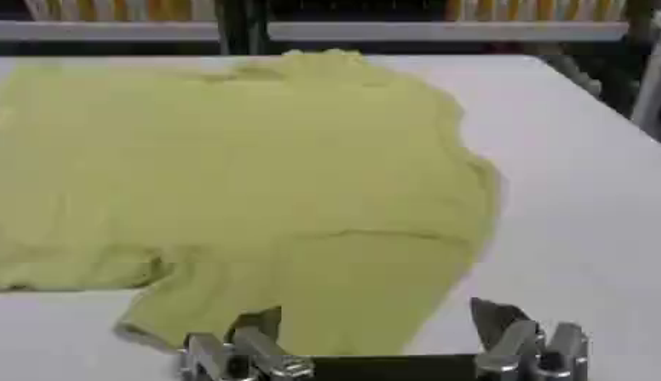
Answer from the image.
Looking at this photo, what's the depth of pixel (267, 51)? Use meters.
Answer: It's roughly 1.17 meters from the lens.
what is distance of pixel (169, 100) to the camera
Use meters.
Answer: Somewhere near 0.55 meters.
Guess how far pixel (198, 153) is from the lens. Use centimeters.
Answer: About 43 centimeters.
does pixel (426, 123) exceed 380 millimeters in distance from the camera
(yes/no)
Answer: yes
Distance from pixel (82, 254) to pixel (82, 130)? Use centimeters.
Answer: About 21 centimeters apart.
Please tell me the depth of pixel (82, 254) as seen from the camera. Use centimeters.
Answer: That's 31 centimeters.
